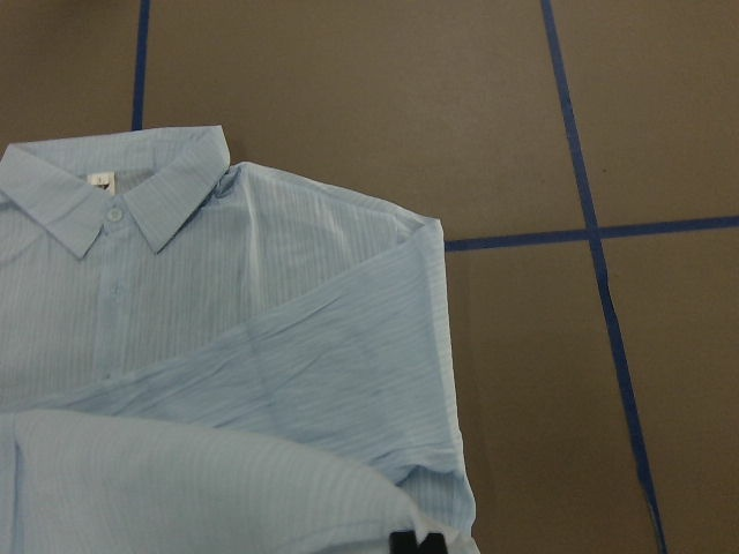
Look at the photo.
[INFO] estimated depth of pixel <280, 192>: 46.7 centimetres
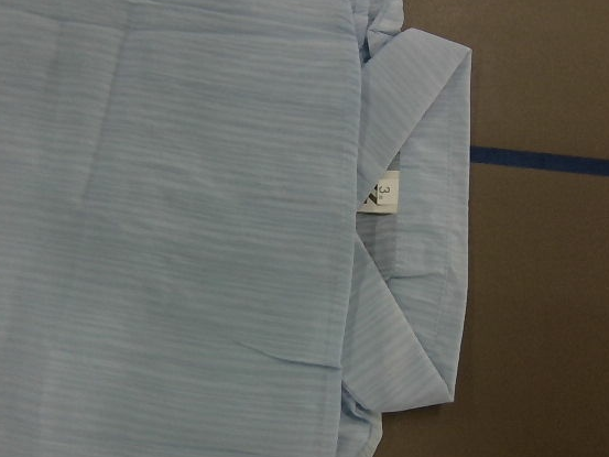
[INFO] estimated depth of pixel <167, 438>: 27.0 centimetres
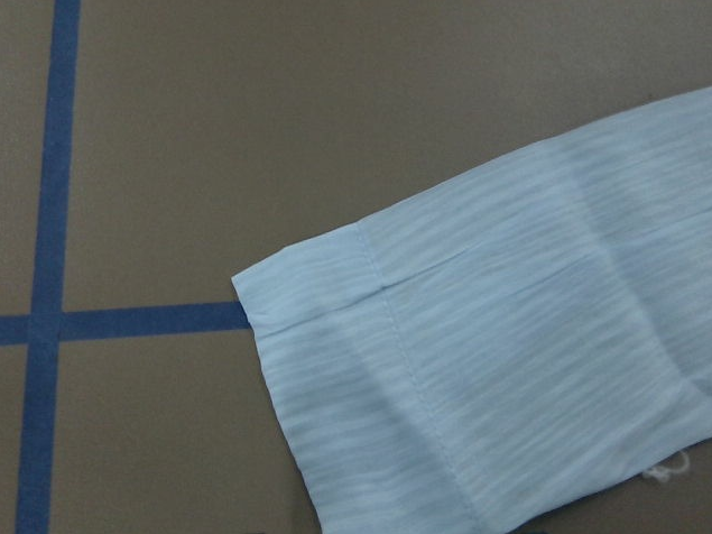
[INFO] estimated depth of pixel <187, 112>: 19.9 centimetres
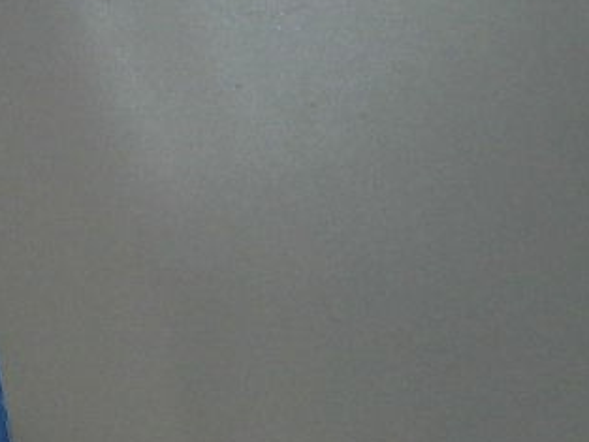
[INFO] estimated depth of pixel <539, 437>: 26.8 centimetres
